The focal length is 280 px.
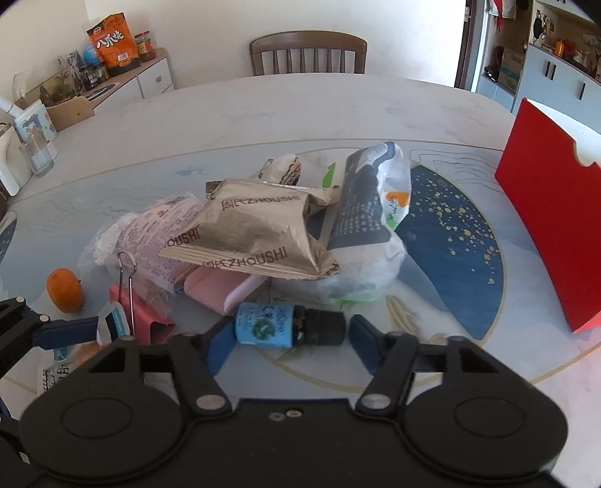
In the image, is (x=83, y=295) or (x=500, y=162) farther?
(x=500, y=162)

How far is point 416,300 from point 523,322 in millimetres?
93

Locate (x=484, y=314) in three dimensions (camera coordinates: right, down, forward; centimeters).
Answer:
(12.6, 3.8, 15.9)

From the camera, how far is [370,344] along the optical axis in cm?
10.0

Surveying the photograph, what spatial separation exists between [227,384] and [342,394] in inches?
2.50

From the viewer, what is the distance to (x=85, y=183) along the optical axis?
294 mm

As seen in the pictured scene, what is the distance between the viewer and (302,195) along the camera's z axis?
151mm

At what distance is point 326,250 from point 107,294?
6.93 inches

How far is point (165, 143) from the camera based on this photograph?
0.320 metres

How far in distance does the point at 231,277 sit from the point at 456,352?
0.118 m

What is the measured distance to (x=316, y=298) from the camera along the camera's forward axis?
162 millimetres

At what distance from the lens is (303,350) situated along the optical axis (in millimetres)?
151

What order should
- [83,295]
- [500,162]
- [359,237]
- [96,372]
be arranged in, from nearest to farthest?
[96,372] → [359,237] → [83,295] → [500,162]

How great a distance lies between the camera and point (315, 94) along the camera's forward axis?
0.376 metres

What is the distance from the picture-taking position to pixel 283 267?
0.131 metres

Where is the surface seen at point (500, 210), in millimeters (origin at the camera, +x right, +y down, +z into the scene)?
(192, -46, 216)

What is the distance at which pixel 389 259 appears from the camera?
0.419 feet

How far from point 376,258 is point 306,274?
0.112 ft

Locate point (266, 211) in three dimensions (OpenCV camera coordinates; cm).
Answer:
(-1.8, -2.3, 13.7)

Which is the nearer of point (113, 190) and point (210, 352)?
point (210, 352)

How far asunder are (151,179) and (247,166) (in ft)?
0.373

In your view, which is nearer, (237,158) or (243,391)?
(243,391)

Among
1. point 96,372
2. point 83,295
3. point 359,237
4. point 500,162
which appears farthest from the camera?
point 500,162
